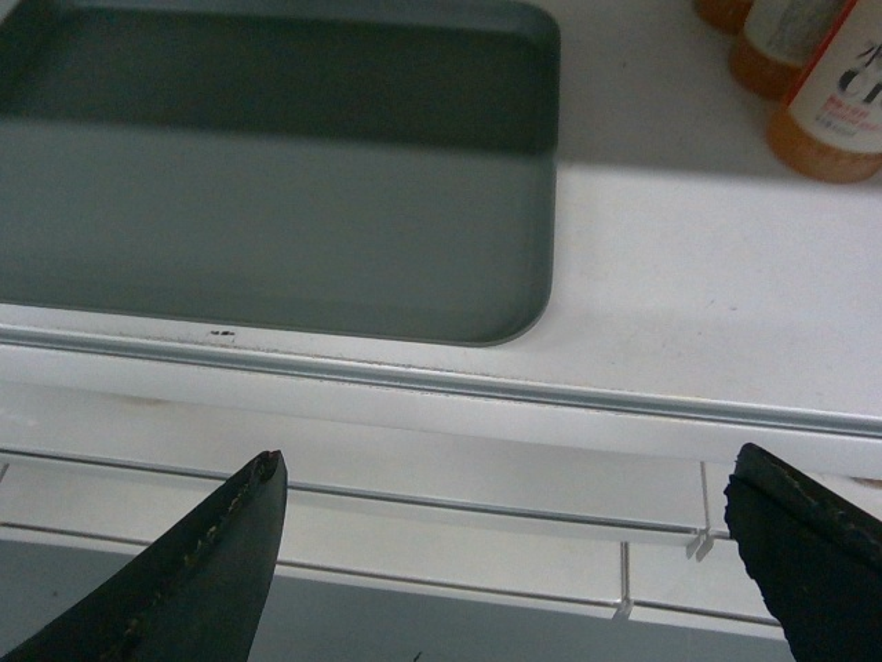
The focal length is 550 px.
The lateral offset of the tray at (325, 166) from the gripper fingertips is 83 mm left.
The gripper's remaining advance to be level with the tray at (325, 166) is 235 mm.
